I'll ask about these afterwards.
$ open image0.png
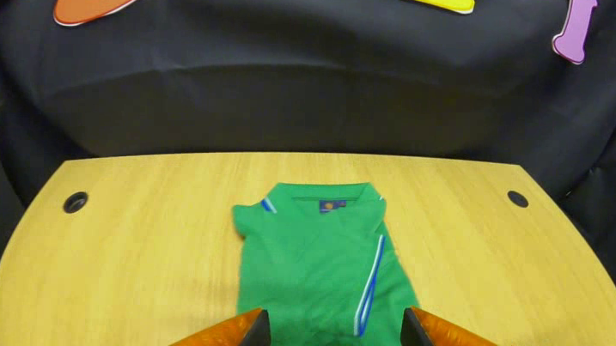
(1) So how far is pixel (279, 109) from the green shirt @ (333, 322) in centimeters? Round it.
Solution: About 36 centimeters.
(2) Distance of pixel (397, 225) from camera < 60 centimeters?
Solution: Yes.
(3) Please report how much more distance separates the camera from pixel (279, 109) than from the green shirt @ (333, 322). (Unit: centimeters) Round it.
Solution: About 20 centimeters.
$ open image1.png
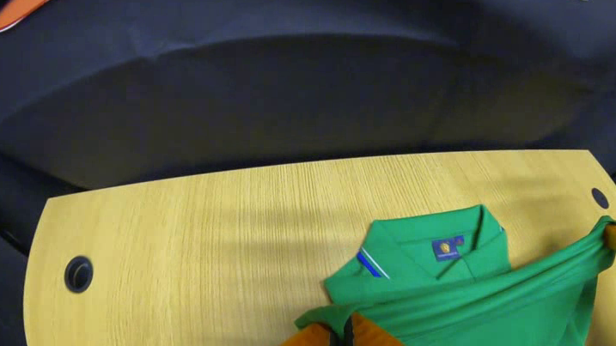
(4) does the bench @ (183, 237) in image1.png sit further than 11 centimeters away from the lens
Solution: Yes.
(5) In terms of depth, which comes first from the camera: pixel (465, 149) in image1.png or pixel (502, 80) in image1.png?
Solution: Pixel (502, 80) in image1.png.
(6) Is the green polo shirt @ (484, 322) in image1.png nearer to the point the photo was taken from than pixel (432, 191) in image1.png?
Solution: Yes.
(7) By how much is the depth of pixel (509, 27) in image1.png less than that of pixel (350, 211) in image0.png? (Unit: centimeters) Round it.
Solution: 20 centimeters.
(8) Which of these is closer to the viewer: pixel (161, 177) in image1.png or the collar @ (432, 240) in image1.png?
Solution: The collar @ (432, 240) in image1.png.
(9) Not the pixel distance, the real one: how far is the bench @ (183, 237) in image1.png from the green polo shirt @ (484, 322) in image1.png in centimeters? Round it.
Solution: About 28 centimeters.
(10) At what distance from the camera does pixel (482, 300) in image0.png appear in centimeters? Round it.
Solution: About 25 centimeters.
